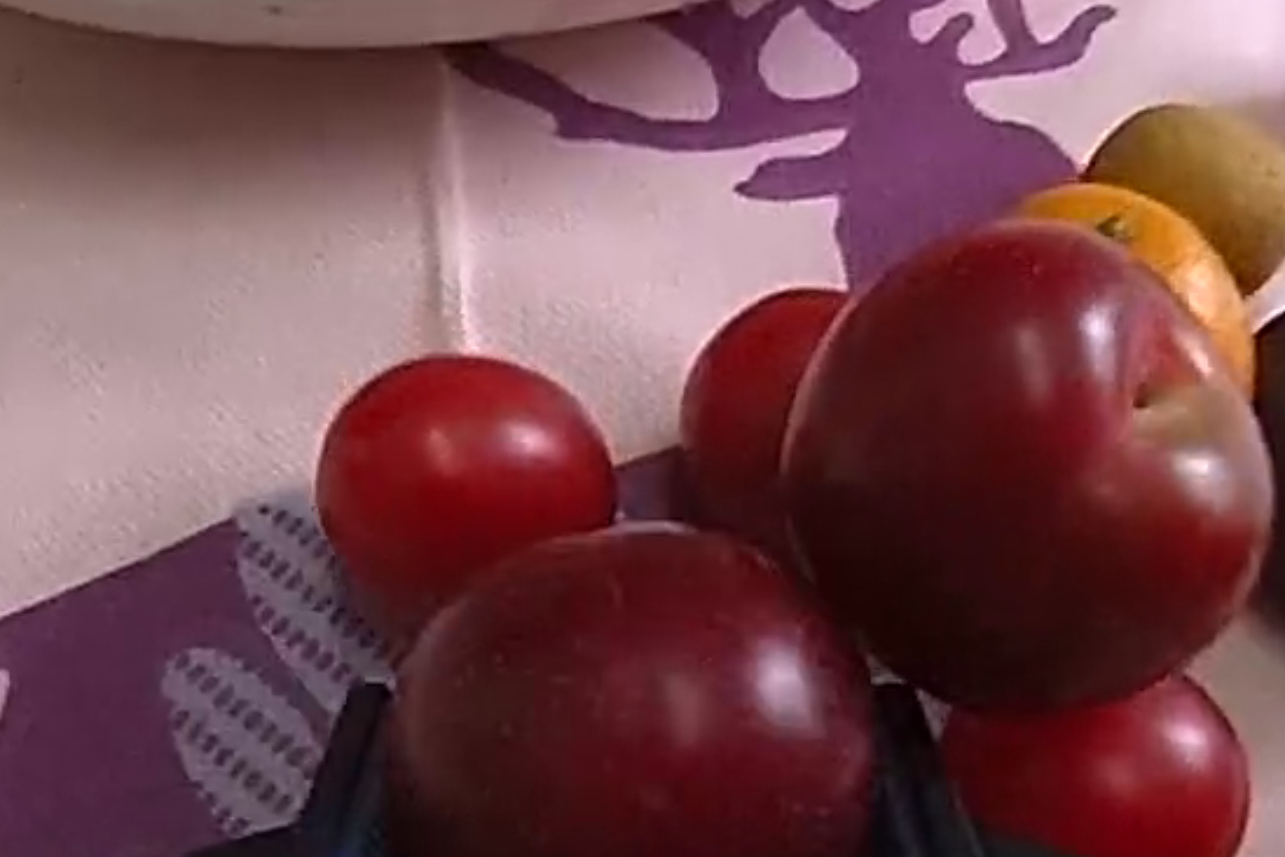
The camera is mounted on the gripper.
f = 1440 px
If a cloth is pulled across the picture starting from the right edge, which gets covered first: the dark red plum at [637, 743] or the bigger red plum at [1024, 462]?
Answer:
the bigger red plum
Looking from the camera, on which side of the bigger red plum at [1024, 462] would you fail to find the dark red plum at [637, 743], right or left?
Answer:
right
